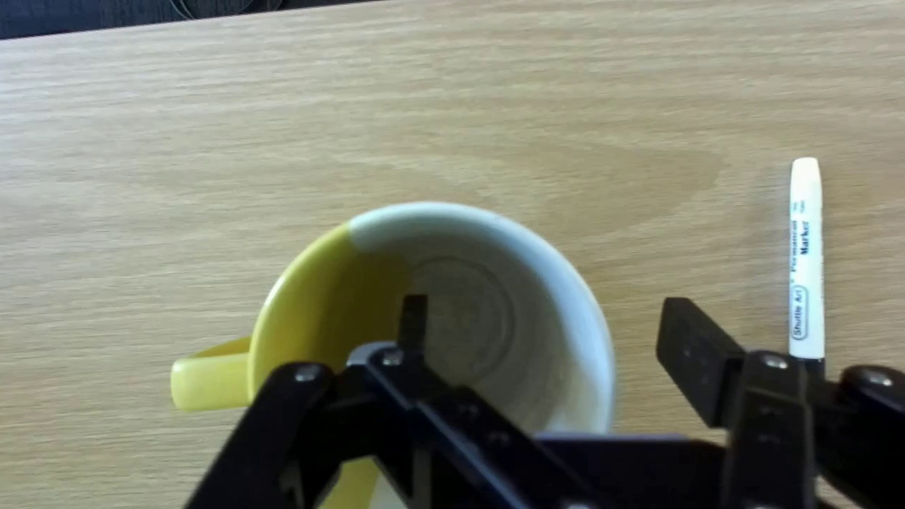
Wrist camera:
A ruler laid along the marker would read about 3.4 in.
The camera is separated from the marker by 8.7 in.
